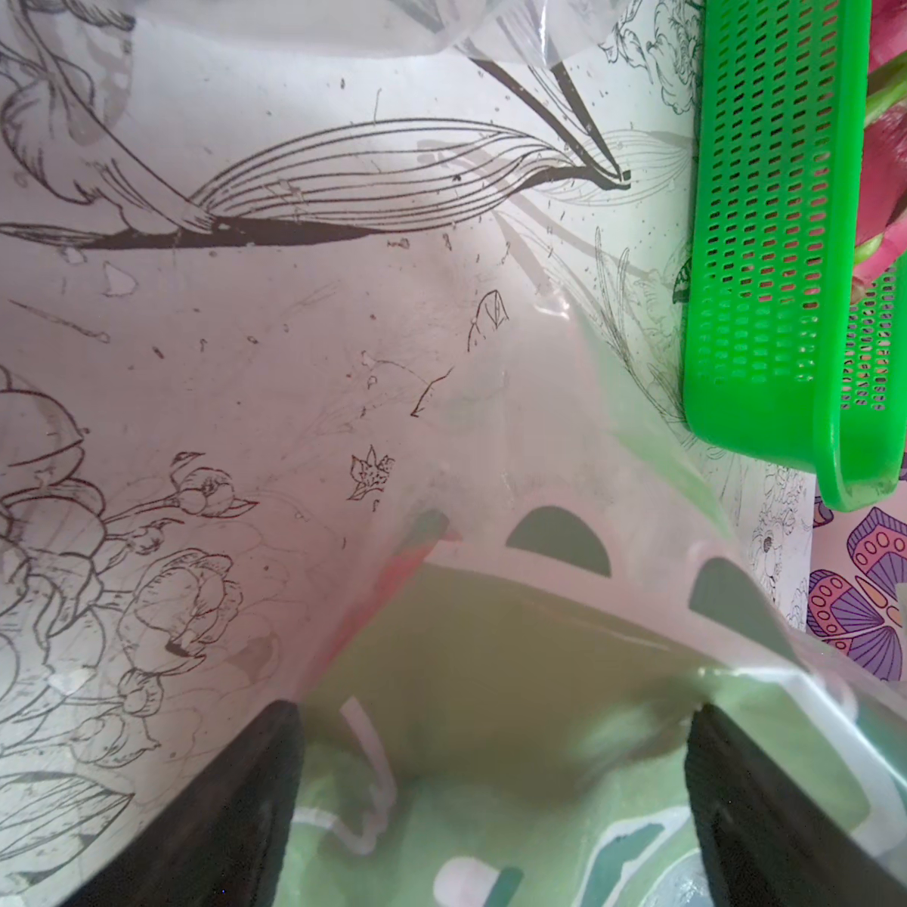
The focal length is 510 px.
Relative to where the gripper currently aims, the green basket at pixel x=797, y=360 lies 16 cm right and 0 cm up.
To be level with the green basket, the gripper must still advance 20 cm.
